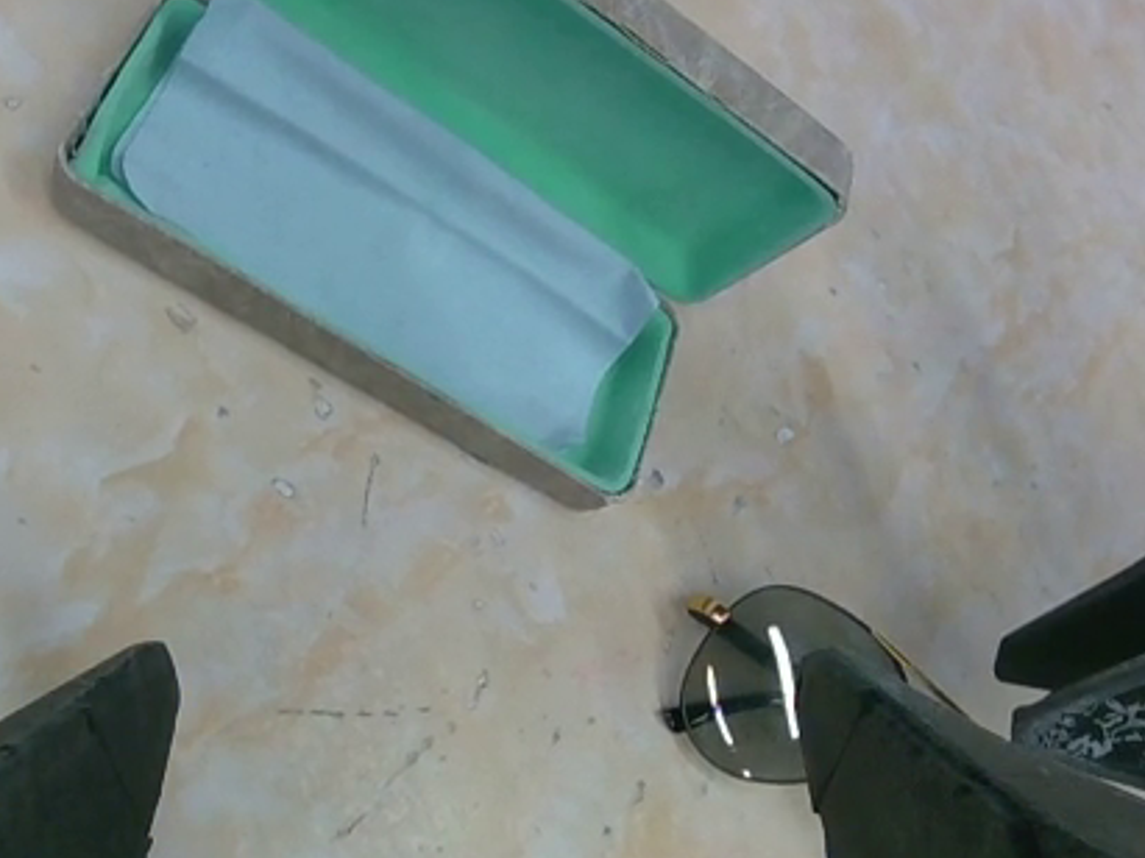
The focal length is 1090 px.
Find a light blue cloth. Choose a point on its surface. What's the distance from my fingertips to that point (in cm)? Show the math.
Where the fingertips would meet: at (486, 677), depth ≈ 14.9 cm
Light blue cloth: at (271, 151), depth ≈ 27.0 cm
Forward = object depth - fingertip depth = 27.0 - 14.9 = 12.1 cm
Right of the fingertips ≈ -5.3 cm
Down from the fingertips ≈ -11.5 cm
Distance = √(forward² + right² + down²) = √(12.1² + (-5.3)² + (-11.5)²) = 17.5 cm
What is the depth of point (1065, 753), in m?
0.257
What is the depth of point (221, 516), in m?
0.251
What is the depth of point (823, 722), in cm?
13.8
